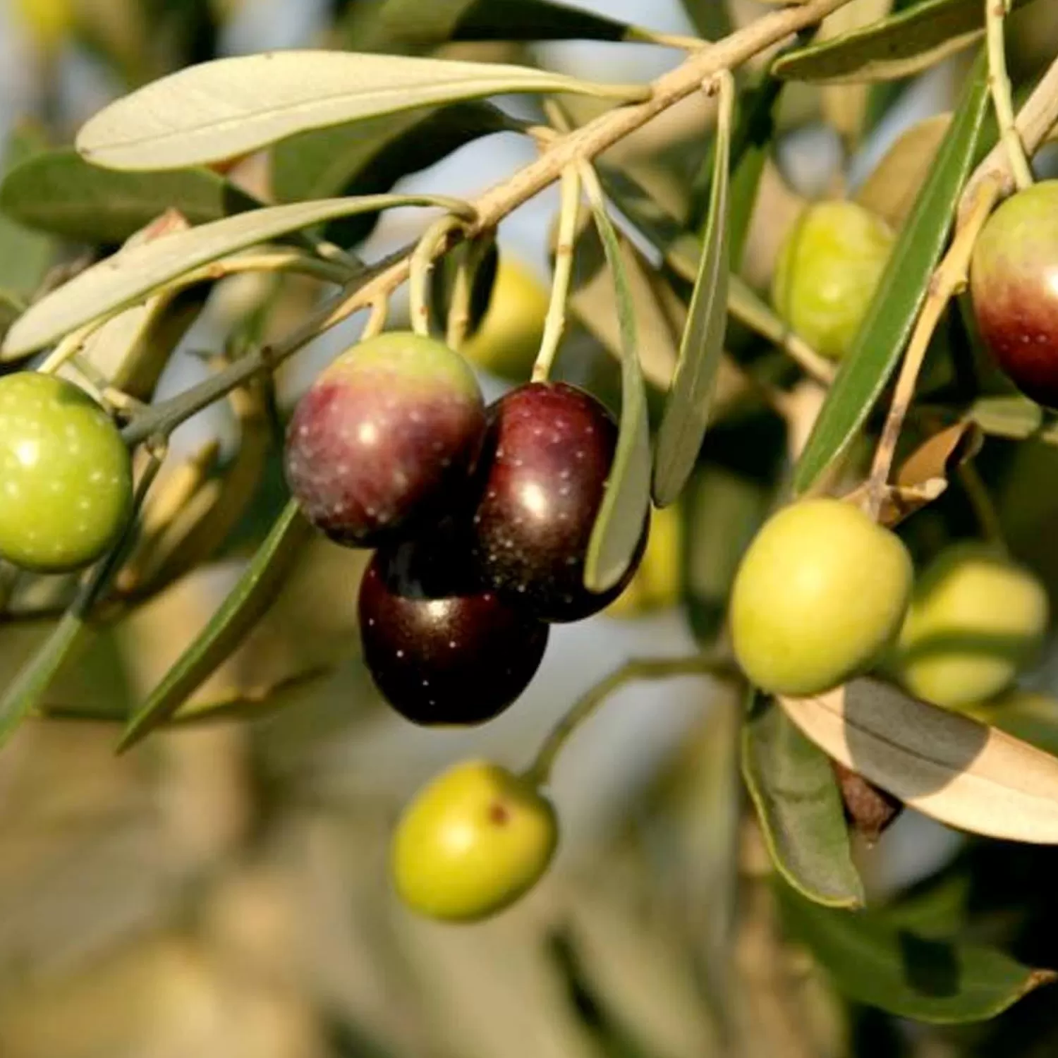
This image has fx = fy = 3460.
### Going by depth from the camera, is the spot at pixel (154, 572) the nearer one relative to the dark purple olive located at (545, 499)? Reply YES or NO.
NO

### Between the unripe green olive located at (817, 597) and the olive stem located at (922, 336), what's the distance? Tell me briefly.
Just about 2.7 centimetres.

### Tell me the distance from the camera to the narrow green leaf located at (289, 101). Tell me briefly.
About 30.5 centimetres from the camera.

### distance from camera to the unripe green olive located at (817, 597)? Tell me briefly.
Roughly 29.5 centimetres.

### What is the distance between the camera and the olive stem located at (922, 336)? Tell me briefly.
30.5 centimetres.

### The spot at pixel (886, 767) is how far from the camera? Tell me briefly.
32.8 centimetres from the camera.

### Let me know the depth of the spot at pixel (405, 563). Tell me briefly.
Depth: 30.9 centimetres.

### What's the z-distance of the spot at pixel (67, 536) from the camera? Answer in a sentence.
I'd say 30.4 centimetres.

